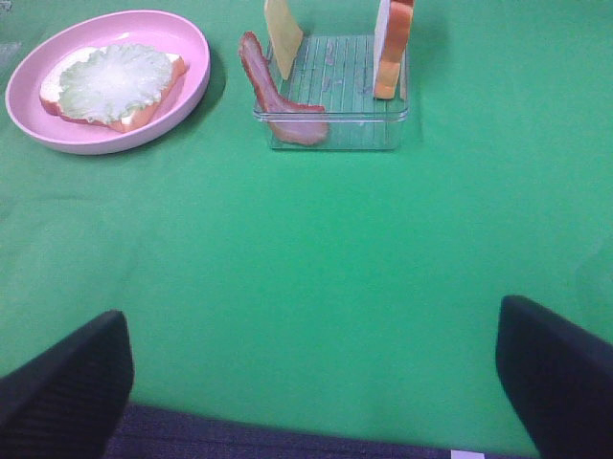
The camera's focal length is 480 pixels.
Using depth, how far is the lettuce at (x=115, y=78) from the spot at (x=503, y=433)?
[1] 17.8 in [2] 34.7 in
1
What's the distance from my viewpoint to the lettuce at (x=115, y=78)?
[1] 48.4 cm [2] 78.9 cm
1
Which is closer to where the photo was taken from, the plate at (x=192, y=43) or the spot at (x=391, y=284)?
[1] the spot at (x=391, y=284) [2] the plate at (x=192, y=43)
1
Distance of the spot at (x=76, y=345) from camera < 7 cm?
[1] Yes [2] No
2
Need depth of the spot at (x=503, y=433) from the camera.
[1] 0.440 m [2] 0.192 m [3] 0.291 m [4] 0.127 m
3
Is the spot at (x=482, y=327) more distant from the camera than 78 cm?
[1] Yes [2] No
2
